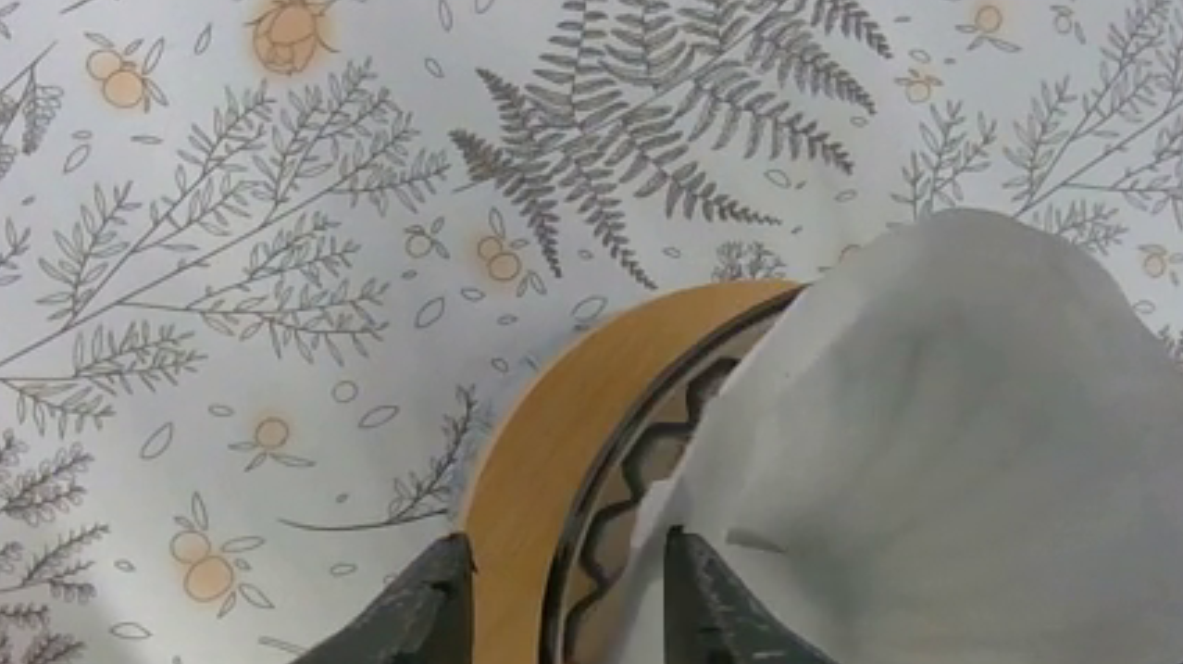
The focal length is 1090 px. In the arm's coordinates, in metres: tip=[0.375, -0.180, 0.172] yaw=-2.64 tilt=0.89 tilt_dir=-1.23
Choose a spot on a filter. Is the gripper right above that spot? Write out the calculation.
Filter: at (981, 479)
Spot straight below the gripper: (558, 564)
Error right in the image ≈ 0.071 m
Error up in the image ≈ 0.011 m
Image right, in the arm's axes = (cos(yaw), sin(yaw)) = (cos(-2.64), sin(-2.64)) = (-0.877, -0.481)
Image up, in the arm's axes = (-sin(yaw), cos(yaw)) = (0.481, -0.877)
Move = error right × image right + error up × image up = 0.071 × (-0.877, -0.481) + 0.011 × (0.481, -0.877) = (-0.057, -0.044) m
Target = tip + move = (0.375, -0.180) + (-0.057, -0.044) = (0.318, -0.224) m
Distance to move = √((-0.057)² + (-0.044)²) = 0.072 m
Lined up (within 0.02 m)? 0.072 ≥ 0.02, so no
